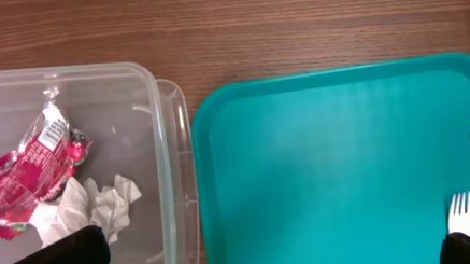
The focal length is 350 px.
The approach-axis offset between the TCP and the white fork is 7.5 inches.
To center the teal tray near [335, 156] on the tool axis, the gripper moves 2.3 inches right and 4.3 inches down.
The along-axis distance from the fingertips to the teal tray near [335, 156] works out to 8.7 inches.
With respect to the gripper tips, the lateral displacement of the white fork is 7.1 inches right.
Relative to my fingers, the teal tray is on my right.
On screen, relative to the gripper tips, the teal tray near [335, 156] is higher.
